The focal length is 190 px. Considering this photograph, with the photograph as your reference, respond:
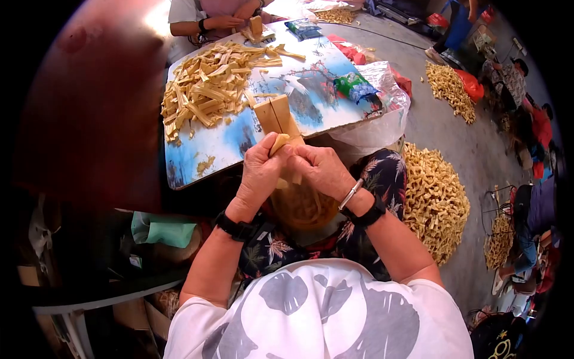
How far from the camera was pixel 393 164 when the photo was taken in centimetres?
38.2

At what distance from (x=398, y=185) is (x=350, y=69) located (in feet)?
1.170

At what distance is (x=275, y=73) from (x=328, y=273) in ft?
1.675

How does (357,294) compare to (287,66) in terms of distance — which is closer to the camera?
(357,294)

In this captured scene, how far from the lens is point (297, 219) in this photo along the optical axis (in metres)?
0.642

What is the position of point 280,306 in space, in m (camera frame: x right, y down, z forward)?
(-0.008, 0.148, 0.214)

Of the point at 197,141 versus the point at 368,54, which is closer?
the point at 197,141

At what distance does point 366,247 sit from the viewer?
1.301ft

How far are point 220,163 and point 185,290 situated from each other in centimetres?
28.1

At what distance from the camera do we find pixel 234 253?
29.4 cm

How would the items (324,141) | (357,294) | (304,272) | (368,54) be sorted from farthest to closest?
(368,54), (324,141), (304,272), (357,294)

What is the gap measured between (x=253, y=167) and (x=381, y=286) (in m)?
0.269

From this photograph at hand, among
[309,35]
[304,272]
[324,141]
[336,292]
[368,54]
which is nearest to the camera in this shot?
[336,292]

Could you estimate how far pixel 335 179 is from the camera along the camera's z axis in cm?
27.8

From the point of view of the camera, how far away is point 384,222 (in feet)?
0.858

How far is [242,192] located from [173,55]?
176.5cm

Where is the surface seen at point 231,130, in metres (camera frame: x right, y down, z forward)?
(-0.133, -0.155, 0.409)

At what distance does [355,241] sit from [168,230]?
0.643 m

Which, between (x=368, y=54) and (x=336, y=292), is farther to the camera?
(x=368, y=54)

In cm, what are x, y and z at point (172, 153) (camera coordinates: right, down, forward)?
(-30.6, -11.4, 41.7)

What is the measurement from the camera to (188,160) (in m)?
0.410

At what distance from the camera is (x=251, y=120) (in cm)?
41.0

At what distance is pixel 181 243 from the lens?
26.17 inches
